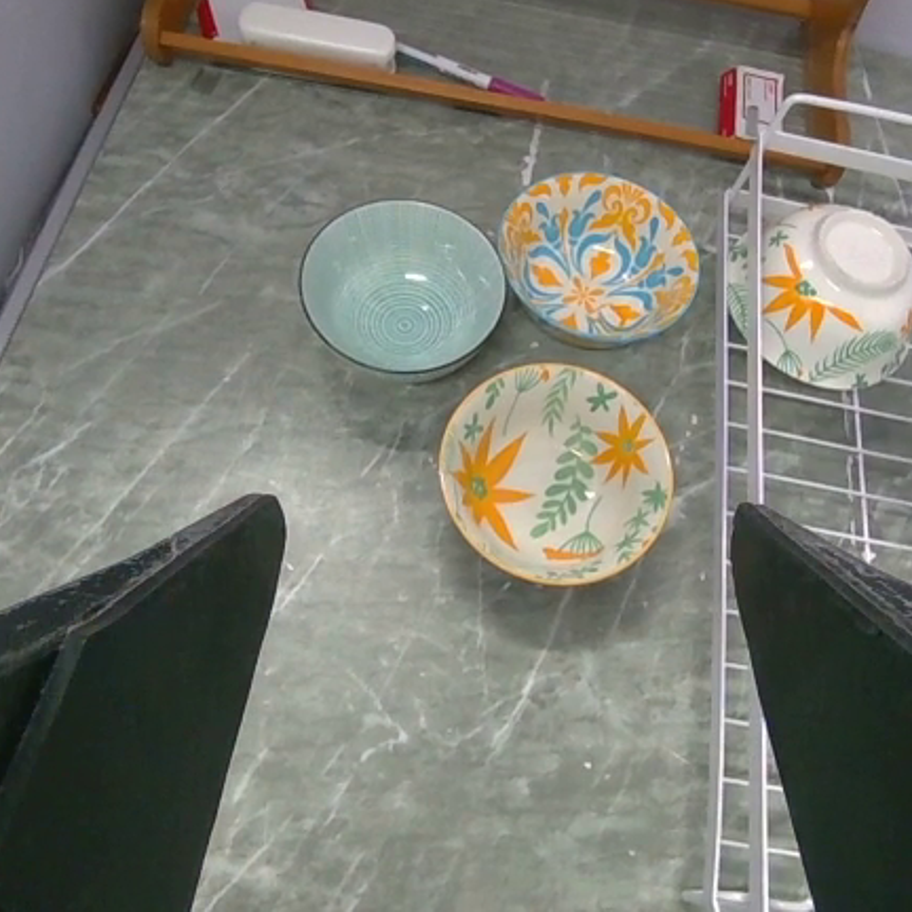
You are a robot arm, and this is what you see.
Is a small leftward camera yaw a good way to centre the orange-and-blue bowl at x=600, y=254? no
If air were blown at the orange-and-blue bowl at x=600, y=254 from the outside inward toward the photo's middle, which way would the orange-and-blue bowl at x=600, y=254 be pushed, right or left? left
